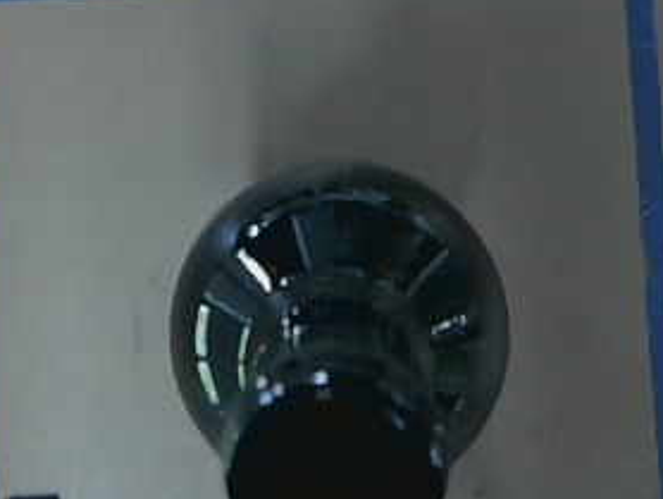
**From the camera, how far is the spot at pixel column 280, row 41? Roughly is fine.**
15 in

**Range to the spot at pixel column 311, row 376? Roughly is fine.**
6 in

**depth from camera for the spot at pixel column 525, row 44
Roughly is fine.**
15 in

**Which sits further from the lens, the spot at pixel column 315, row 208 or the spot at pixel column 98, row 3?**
the spot at pixel column 98, row 3

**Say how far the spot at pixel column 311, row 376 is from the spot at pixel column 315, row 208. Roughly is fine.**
3 in

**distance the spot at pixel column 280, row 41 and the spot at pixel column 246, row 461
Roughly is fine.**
10 in

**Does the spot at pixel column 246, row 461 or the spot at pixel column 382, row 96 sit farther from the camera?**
the spot at pixel column 382, row 96

